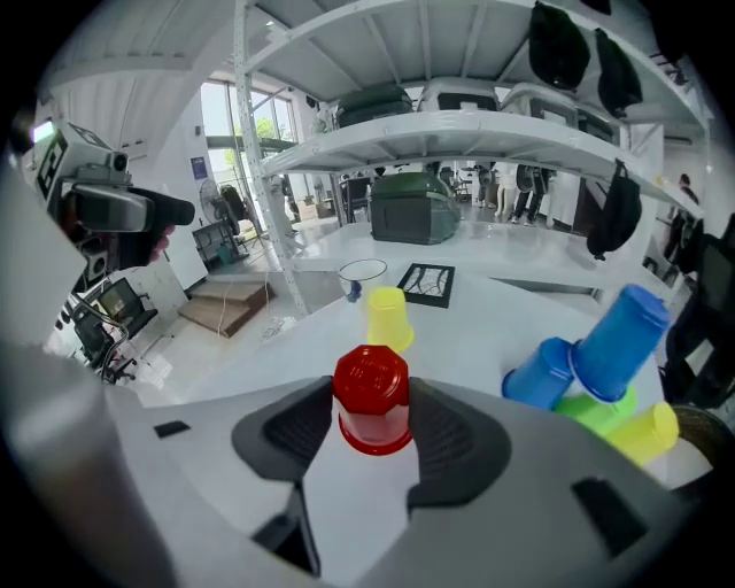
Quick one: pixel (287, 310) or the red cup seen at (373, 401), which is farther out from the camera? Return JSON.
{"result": "pixel (287, 310)"}
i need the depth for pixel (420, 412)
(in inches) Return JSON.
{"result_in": 3.1}
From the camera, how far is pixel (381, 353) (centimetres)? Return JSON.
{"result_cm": 10.7}
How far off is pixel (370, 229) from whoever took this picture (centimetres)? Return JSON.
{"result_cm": 88.3}
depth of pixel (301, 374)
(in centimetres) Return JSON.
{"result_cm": 22.9}
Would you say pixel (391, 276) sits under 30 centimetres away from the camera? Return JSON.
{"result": false}
